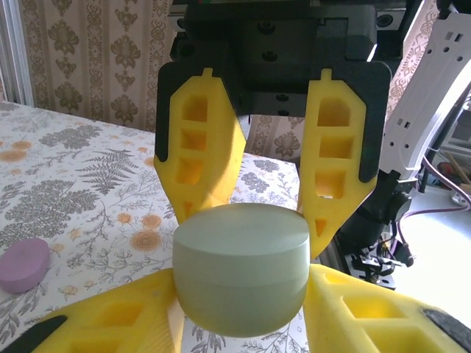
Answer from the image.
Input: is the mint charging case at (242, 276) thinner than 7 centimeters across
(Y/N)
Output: Y.
